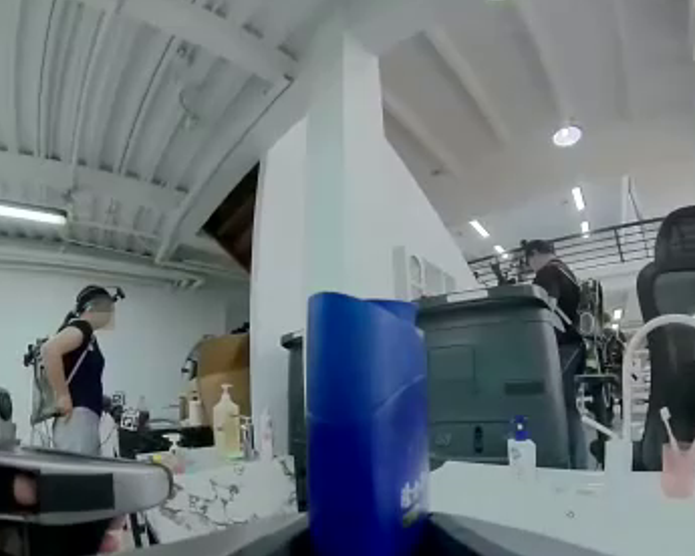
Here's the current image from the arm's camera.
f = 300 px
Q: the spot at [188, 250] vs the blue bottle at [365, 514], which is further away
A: The spot at [188, 250]
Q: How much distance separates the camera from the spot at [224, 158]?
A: 2.20 meters
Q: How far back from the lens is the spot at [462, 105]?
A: 4.76 meters
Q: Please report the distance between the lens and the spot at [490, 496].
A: 0.46 meters
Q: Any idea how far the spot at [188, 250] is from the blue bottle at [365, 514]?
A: 4.11 meters
